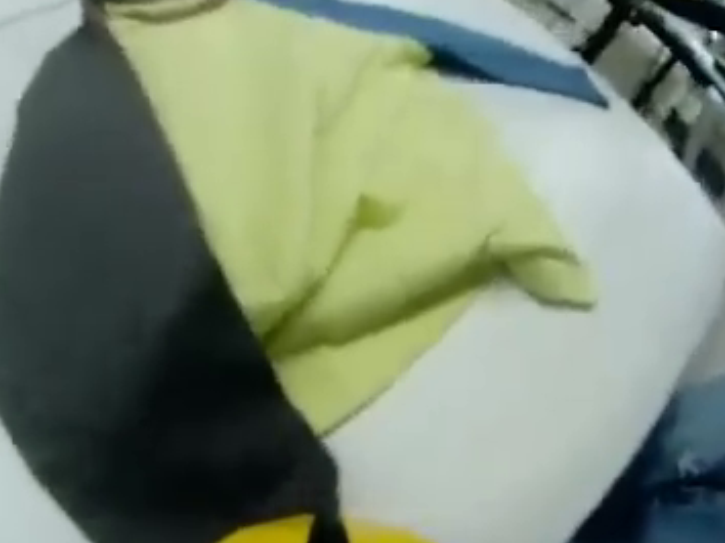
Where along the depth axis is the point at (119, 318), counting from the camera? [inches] 5.2 in
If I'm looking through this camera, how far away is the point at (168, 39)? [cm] 27.3 cm
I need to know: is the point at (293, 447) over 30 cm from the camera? no
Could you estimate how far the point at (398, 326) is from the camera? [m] 0.198 m
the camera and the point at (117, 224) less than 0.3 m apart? yes
